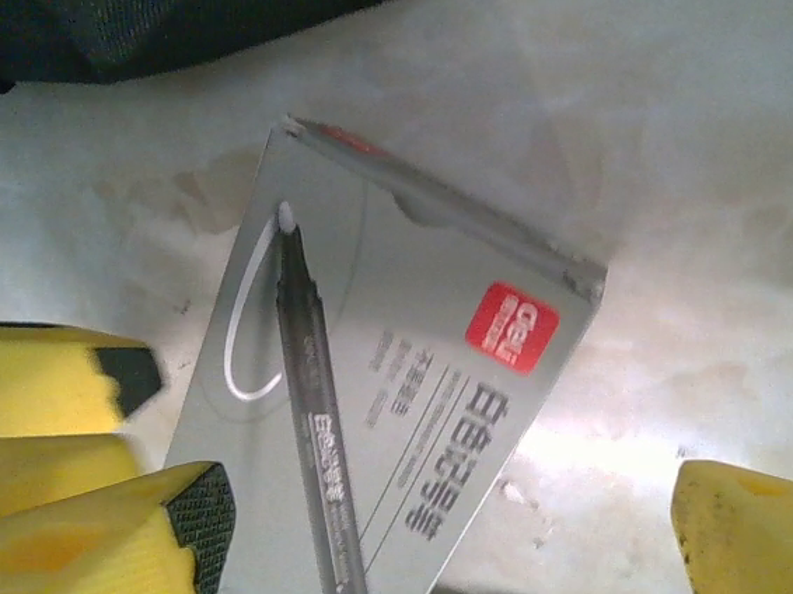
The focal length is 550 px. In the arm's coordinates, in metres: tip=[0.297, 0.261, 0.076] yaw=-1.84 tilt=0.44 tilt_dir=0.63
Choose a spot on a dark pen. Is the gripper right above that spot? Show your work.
Dark pen: at (300, 308)
Where the gripper would land: (497, 419)
Error right in the image ≈ -0.048 m
Error up in the image ≈ 0.021 m
Image right, in the arm's axes = (cos(yaw), sin(yaw)) = (cos(-1.84), sin(-1.84)) = (-0.266, -0.964)
Image up, in the arm's axes = (-sin(yaw), cos(yaw)) = (0.964, -0.266)
Move = error right * image right + error up * image up = -0.048 * (-0.266, -0.964) + 0.021 * (0.964, -0.266) = (0.033, 0.041) m
Goal = tip + move = (0.297, 0.261) + (0.033, 0.041) = (0.330, 0.302) m
Length of the move = sqrt(0.033^2 + 0.041^2) = 0.053 m
Lined up (within 0.02 m)? 0.053 >= 0.02, so no
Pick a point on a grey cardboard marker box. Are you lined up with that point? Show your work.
Grey cardboard marker box: at (458, 313)
Where the gripper would land: (497, 419)
Error right in the image ≈ -0.009 m
Error up in the image ≈ 0.024 m
Image right, in the arm's axes = (cos(yaw), sin(yaw)) = (cos(-1.84), sin(-1.84)) = (-0.266, -0.964)
Image up, in the arm's axes = (-sin(yaw), cos(yaw)) = (0.964, -0.266)
Move = error right * image right + error up * image up = -0.009 * (-0.266, -0.964) + 0.024 * (0.964, -0.266) = (0.026, 0.002) m
Goal = tip + move = (0.297, 0.261) + (0.026, 0.002) = (0.323, 0.263) m
Length of the move = sqrt(0.026^2 + 0.002^2) = 0.026 m
Lined up (within 0.02 m)? 0.026 >= 0.02, so no
